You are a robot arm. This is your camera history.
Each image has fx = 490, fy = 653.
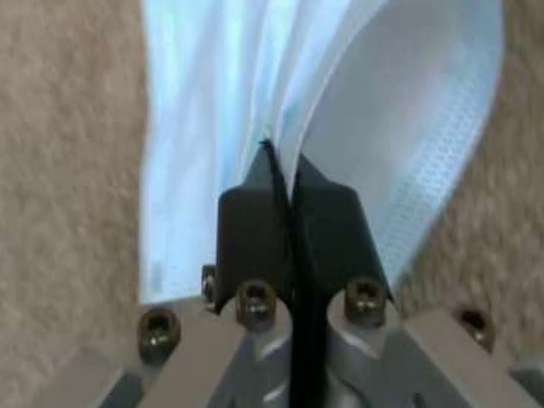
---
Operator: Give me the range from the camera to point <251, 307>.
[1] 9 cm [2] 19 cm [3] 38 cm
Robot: 1
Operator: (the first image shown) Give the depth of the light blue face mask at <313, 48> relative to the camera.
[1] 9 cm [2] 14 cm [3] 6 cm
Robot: 2
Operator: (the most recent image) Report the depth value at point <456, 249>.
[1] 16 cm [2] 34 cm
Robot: 1
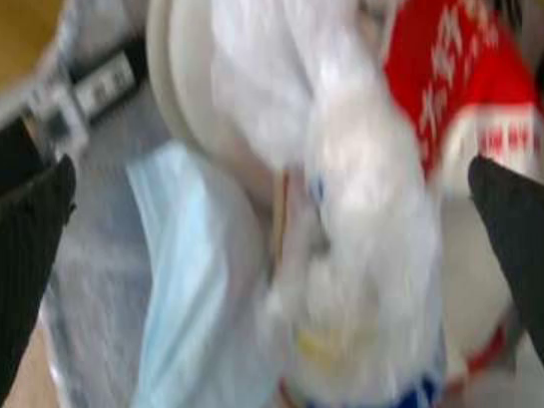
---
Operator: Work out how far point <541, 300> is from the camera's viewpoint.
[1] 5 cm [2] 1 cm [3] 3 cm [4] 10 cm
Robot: 4
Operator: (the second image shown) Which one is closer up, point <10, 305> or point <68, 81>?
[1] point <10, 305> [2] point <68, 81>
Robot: 1
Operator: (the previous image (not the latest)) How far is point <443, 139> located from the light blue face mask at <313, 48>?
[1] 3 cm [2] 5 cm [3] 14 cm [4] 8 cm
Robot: 2
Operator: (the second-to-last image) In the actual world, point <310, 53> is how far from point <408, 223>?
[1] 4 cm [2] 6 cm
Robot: 2
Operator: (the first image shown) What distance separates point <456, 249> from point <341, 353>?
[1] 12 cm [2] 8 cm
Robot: 2
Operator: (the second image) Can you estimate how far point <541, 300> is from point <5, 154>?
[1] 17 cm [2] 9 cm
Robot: 1
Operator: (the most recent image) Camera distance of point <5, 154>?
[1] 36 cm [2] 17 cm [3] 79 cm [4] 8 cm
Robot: 2
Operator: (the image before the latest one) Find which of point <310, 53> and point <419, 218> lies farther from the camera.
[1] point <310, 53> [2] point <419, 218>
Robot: 2
